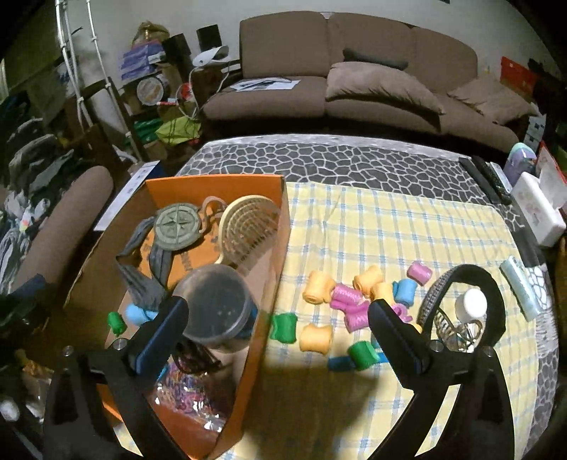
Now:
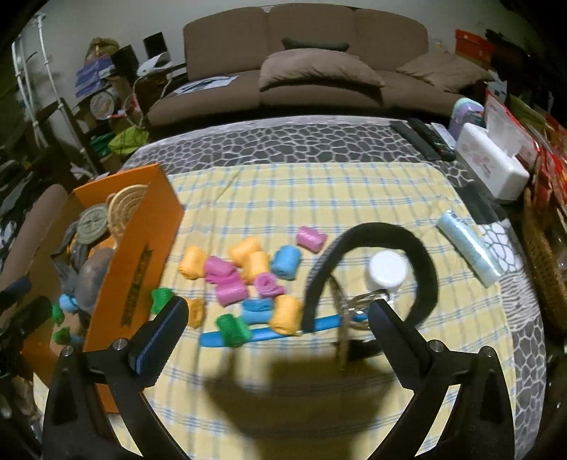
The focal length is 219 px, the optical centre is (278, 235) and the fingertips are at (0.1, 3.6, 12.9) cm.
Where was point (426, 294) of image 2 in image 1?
[496, 324]
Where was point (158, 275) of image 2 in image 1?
[273, 297]
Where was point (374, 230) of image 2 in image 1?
[475, 272]
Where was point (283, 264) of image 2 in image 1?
[405, 295]
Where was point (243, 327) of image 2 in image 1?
[373, 351]
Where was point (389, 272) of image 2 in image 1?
[477, 306]
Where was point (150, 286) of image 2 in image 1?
[268, 308]
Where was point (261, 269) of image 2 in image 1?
[390, 299]
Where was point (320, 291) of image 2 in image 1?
[433, 320]
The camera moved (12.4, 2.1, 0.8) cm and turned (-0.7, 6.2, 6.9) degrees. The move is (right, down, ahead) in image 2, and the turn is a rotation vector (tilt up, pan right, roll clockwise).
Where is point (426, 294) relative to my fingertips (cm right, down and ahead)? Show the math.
Same point in image 1: (496, 324)
Lens distortion: too large to triangulate
Depth ≈ 17.5 cm
Right of the camera ≈ 14.7 cm
Down from the camera ≈ 5.9 cm
From the fingertips = (right, down, depth) − fingertips = (14.7, 5.9, 17.5) − (0.1, 3.6, 12.9) = (14.6, 2.3, 4.6) cm
Is that point where the fingertips would close? no
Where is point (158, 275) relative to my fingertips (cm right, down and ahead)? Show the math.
Same point in image 1: (273, 297)
Lens distortion: too large to triangulate
Depth ≈ 23.1 cm
Right of the camera ≈ -14.4 cm
Down from the camera ≈ 4.9 cm
From the fingertips = (right, down, depth) − fingertips = (-14.4, 4.9, 23.1) − (0.1, 3.6, 12.9) = (-14.5, 1.3, 10.2) cm
Is that point where the fingertips would close? no
